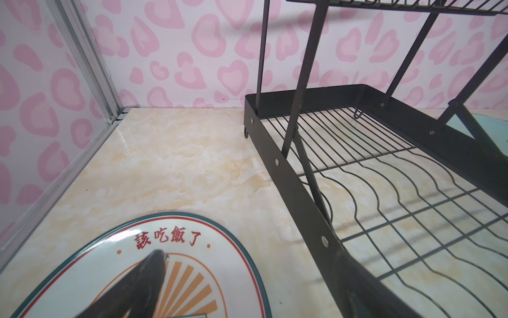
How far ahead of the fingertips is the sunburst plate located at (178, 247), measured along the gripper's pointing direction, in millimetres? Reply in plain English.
Moving straight along its axis, the tool tip reaches the level of the sunburst plate located at (178, 247) after 67 mm.
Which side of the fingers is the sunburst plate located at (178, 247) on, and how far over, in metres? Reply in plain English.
In the left-right direction, the sunburst plate located at (178, 247) is displaced from the claw by 0.075 m to the left.
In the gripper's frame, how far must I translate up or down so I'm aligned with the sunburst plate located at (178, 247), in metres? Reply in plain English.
The gripper's vertical error to the sunburst plate located at (178, 247), expressed in its own frame, is 0.077 m down.
